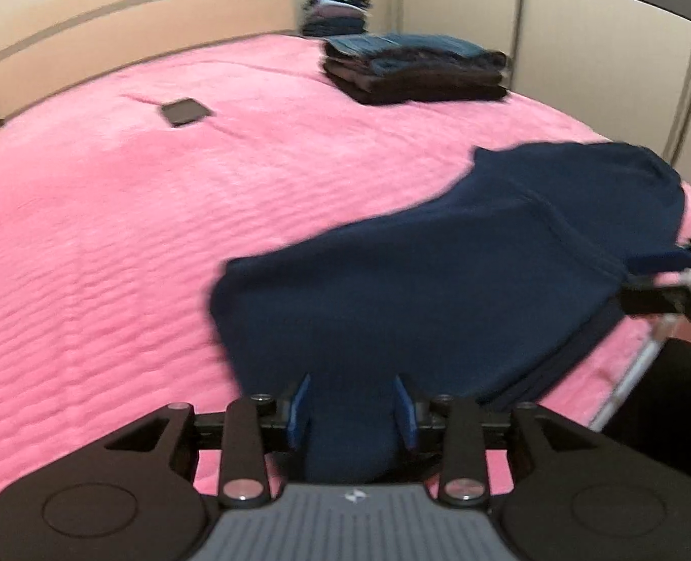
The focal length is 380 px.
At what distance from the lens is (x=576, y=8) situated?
97.9cm

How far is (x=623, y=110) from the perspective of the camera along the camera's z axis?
1.029 metres

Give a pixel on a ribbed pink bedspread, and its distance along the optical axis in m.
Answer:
(108, 251), 0.304 m

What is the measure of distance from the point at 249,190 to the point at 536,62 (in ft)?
5.058

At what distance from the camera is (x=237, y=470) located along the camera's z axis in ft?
0.222

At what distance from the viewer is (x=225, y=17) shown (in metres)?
1.464

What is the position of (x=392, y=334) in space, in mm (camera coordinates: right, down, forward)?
(23, 26, 183)

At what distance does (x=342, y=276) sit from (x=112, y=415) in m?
0.162

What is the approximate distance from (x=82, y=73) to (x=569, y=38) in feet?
7.003

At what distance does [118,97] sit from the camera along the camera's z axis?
2.657 ft

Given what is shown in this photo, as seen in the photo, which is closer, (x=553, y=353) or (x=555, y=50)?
(x=553, y=353)

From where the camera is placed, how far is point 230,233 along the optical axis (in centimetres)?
31.5

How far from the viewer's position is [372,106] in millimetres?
592

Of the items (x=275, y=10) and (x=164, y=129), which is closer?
(x=164, y=129)

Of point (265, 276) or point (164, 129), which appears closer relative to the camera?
point (265, 276)

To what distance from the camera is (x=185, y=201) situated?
36.2 cm

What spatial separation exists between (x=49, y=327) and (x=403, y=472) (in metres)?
0.283

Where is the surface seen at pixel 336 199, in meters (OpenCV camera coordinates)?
(-0.009, -0.077, 0.353)
